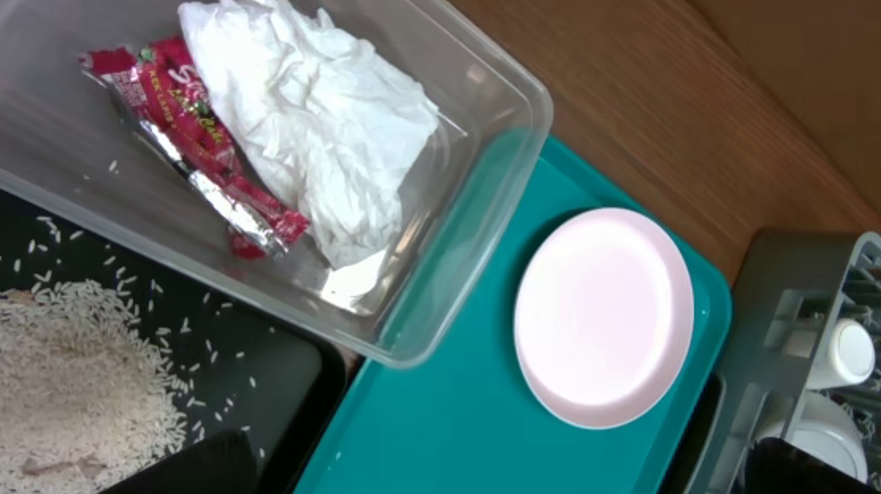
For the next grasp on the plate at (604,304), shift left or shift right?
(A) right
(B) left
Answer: (A) right
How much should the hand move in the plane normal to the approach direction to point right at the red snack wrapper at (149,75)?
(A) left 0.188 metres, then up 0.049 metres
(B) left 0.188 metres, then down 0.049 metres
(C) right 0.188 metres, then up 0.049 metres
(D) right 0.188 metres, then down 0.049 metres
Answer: (A) left 0.188 metres, then up 0.049 metres
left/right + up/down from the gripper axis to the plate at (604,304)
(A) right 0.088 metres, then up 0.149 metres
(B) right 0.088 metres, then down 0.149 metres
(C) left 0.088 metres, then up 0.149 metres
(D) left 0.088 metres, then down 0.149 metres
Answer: (B) right 0.088 metres, then down 0.149 metres
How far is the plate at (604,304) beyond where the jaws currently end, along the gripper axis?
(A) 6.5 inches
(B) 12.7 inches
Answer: (B) 12.7 inches
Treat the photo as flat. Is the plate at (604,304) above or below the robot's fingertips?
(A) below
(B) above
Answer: (B) above
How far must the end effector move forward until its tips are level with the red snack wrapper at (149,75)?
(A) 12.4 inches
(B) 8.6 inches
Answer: (B) 8.6 inches
